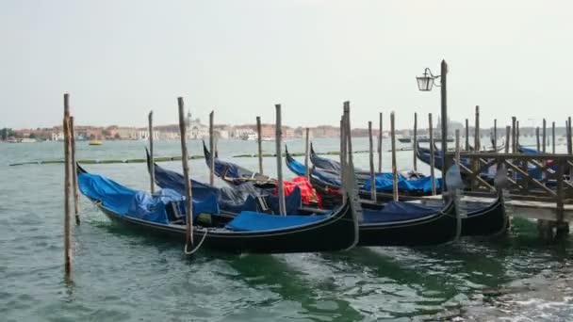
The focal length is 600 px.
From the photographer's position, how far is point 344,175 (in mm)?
5984

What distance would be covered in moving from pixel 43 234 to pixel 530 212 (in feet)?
23.8

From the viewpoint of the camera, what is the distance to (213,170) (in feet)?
38.8

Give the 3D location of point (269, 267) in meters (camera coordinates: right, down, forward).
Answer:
(-0.20, 1.23, 6.91)

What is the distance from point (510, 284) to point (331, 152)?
41.9m

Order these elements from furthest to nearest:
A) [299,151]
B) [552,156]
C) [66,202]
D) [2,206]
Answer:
[299,151] > [2,206] > [552,156] > [66,202]

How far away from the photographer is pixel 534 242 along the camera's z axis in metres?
8.05

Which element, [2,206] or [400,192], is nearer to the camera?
[400,192]

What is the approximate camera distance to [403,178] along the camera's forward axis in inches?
471

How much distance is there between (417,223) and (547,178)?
8.42 ft

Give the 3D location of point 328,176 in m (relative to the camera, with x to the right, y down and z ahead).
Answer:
(0.89, 0.33, 12.77)

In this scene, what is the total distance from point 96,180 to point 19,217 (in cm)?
255

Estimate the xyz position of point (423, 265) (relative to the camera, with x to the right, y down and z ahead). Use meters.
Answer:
(1.58, 1.21, 6.94)

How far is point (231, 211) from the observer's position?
877cm

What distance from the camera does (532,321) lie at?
16.1ft

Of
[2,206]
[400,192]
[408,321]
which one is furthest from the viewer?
[2,206]

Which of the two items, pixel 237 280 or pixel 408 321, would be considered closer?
pixel 408 321

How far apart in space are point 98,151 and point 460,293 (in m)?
52.3

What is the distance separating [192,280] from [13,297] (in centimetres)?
178

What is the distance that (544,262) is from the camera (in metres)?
6.97

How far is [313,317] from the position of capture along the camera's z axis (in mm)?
5262

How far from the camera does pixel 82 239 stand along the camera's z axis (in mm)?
9000

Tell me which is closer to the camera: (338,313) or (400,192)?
(338,313)
